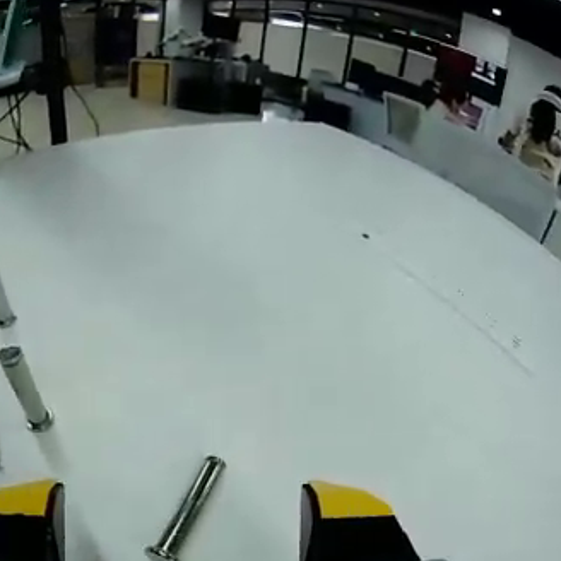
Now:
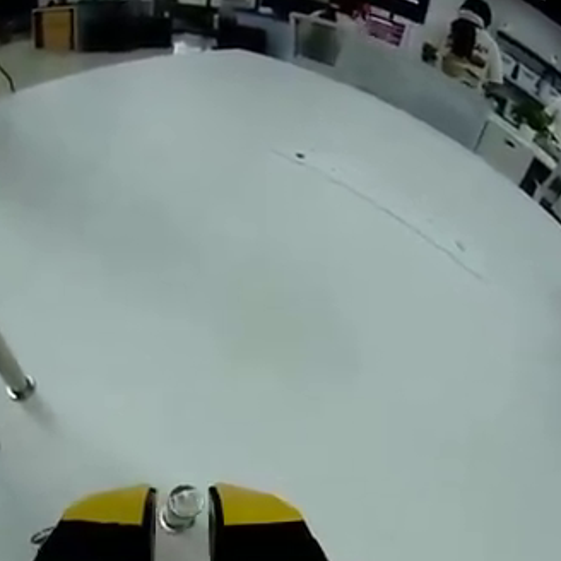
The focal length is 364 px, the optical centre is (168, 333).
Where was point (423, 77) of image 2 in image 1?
[496, 162]
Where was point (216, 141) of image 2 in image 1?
[286, 212]
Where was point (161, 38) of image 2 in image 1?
[251, 105]
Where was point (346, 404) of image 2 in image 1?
hidden
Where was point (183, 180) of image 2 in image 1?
[246, 247]
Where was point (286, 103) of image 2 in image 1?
[361, 182]
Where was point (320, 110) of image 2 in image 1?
[394, 192]
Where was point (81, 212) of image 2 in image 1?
[139, 263]
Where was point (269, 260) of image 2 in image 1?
[317, 339]
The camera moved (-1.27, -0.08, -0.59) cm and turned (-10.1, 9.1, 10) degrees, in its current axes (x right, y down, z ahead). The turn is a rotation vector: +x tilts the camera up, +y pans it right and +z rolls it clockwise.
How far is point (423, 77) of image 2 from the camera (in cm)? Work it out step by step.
Match in image 1: (496, 162)
Lens distortion: too large to triangulate
Estimated depth ≈ 61.2 cm
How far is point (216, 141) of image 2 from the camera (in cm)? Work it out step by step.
Match in image 1: (286, 212)
Lens distortion: too large to triangulate
Estimated depth ≈ 38.3 cm
